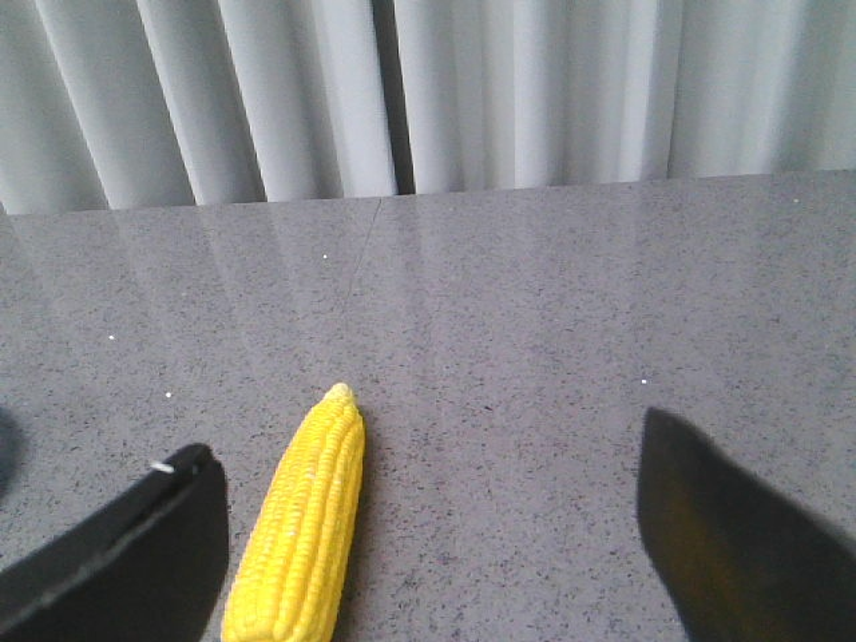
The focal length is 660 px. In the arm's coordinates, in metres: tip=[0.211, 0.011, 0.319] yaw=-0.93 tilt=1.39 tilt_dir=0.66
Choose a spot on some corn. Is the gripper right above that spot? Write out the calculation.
Corn: at (286, 589)
Going straight down, the gripper lands: below the picture
Gap right in the picture: about -0.084 m
Gap up in the picture: about 0.098 m
Picture right, in the arm's axes = (cos(yaw), sin(yaw)) = (cos(-0.93), sin(-0.93)) = (0.598, -0.802)
Picture up, in the arm's axes = (-sin(yaw), cos(yaw)) = (0.802, 0.598)
Move = gap right * picture right + gap up * picture up = -0.084 * (0.598, -0.802) + 0.098 * (0.802, 0.598) = (0.028, 0.126) m
New position = tip + move = (0.211, 0.011) + (0.028, 0.126) = (0.239, 0.137) m
Length of the move = sqrt(0.028^2 + 0.126^2) = 0.129 m
Lined up (within 0.02 m)? 0.129 >= 0.02, so no
